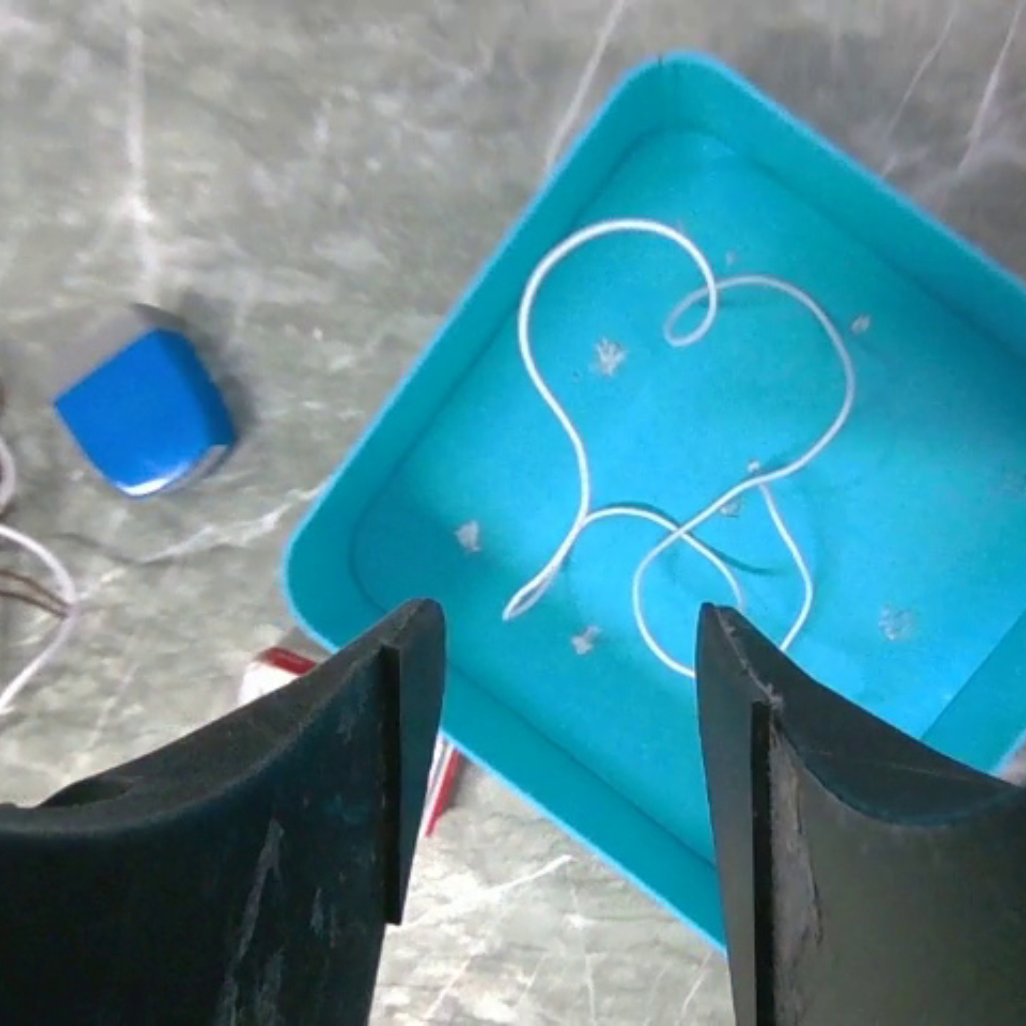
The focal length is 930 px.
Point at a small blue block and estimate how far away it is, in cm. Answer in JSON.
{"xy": [144, 411], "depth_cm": 28.8}
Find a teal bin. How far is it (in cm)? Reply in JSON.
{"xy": [999, 503], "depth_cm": 28.4}
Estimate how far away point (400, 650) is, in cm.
11.6
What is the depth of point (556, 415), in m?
0.295
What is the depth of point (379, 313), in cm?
30.1
